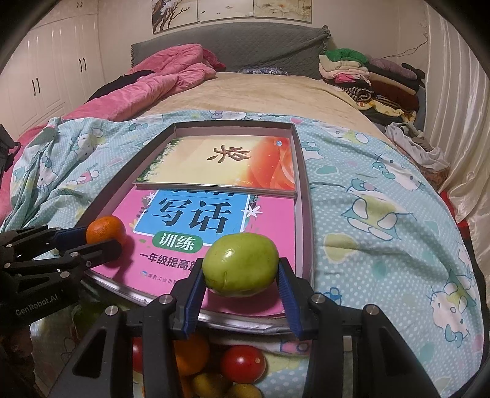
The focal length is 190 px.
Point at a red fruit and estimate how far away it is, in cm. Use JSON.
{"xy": [244, 362], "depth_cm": 8.7}
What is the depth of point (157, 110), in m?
0.523
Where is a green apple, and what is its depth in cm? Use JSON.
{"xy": [240, 263], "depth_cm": 9.8}
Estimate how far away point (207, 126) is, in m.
0.310
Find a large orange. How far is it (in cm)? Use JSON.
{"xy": [107, 227], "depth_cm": 13.6}
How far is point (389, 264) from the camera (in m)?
0.139
